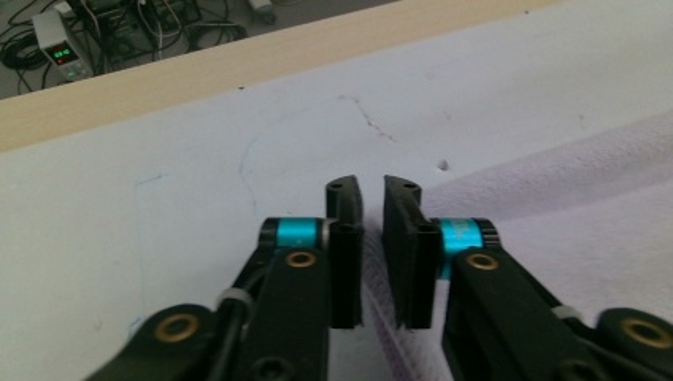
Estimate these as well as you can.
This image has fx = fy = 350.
I need to know which is nearer the camera, the surface at (x=584, y=30) or the surface at (x=189, y=37).
The surface at (x=584, y=30).
So how far away from us is the surface at (x=178, y=234) in this picture?
~15.2cm.
How far is the surface at (x=227, y=186) away from the surface at (x=189, y=37)?
~133.7cm.
From the viewpoint of this shot, is the surface at (x=643, y=215) under 9.4cm away? True or false?
False.
